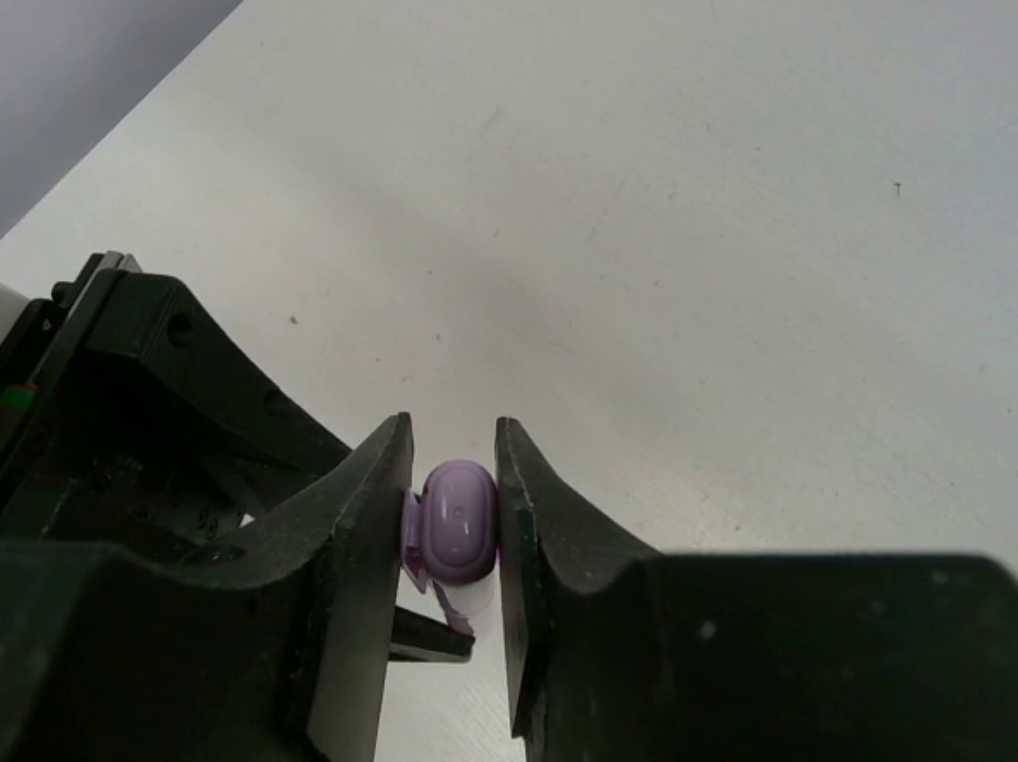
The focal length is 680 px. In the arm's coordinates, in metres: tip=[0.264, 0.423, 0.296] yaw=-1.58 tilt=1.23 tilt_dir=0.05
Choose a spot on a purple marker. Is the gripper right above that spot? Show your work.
Purple marker: at (448, 522)
Spot straight below the gripper: (554, 536)
Offset right in the image ≈ 0.004 m
Offset up in the image ≈ -0.021 m, after correcting for the viewing angle (in raw pixels, the point is above the landing spot)
Image right, in the arm's axes = (cos(yaw), sin(yaw)) = (cos(-1.58), sin(-1.58)) = (-0.009, -1.000)
Image up, in the arm's axes = (-sin(yaw), cos(yaw)) = (1.000, -0.009)
Move = offset right × image right + offset up × image up = 0.004 × (-0.009, -1.000) + (-0.021) × (1.000, -0.009) = (-0.021, -0.004) m
Goal = tip + move = (0.264, 0.423) + (-0.021, -0.004) = (0.243, 0.419) m
Distance to move = √((-0.021)² + (-0.004)²) = 0.021 m
Lined up (within 0.02 m)? 0.021 ≥ 0.02, so no
